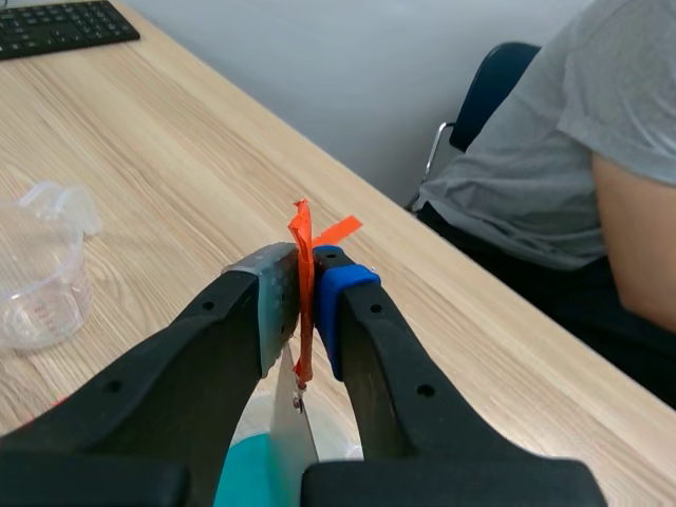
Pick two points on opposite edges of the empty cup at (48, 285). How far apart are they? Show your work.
True size ≈ 13.1 cm
Opposite edges: (48, 182), (48, 346)
Apparent size = 346 − 182 = 164 px
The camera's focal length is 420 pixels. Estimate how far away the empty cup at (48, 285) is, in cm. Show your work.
Depth = focal length × true size ÷ apparent size = 420 × 13.1 ÷ 164 = 33.5 cm
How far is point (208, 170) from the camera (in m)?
0.497
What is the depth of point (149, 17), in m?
0.752
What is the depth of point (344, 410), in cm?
34.5
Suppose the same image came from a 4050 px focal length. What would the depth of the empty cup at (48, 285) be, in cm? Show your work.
Depth = focal length × true size ÷ apparent size = 4050 × 13.1 ÷ 164 = 323.5 cm
